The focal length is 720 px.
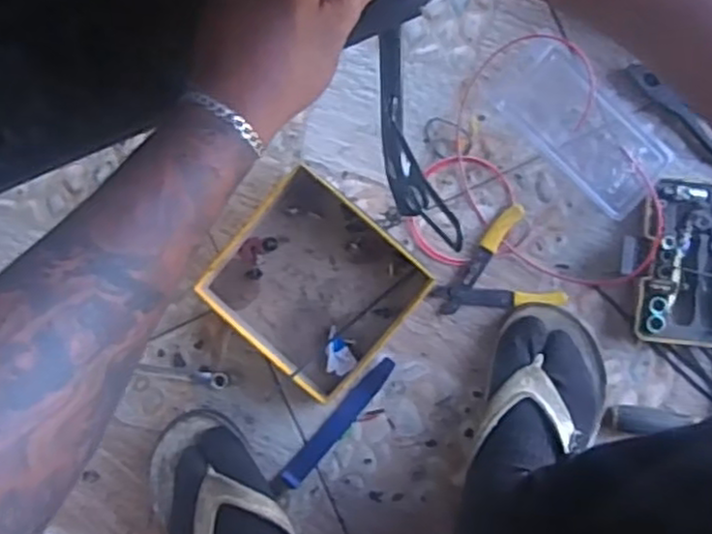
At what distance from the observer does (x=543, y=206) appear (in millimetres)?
712

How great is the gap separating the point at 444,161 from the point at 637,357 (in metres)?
0.268

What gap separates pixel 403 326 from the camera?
2.304ft

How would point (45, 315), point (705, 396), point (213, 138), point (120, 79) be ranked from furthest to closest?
point (705, 396) > point (120, 79) > point (213, 138) > point (45, 315)

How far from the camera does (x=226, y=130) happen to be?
1.055 ft

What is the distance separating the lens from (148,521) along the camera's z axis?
0.717m

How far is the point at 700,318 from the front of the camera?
0.685 m

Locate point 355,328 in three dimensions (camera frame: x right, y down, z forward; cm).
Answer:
(-0.1, 6.0, 70.3)

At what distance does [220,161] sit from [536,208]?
458 mm

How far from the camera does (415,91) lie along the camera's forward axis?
707mm

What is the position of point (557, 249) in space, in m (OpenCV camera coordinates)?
(0.198, -0.018, 0.711)

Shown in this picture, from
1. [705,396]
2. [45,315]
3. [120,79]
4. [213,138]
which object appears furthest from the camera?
[705,396]

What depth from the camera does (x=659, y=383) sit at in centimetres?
70.1

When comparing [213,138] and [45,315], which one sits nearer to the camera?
[45,315]

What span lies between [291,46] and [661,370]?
53.5 cm

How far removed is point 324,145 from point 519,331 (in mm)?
261

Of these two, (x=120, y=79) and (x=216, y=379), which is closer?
(x=120, y=79)

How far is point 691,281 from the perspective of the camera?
0.688m

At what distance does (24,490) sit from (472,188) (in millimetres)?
530

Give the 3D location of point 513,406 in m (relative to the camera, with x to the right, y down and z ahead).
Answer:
(0.139, 0.124, 0.639)

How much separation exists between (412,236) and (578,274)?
168 millimetres

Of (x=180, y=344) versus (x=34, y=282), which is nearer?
(x=34, y=282)

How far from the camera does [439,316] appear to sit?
0.710 meters
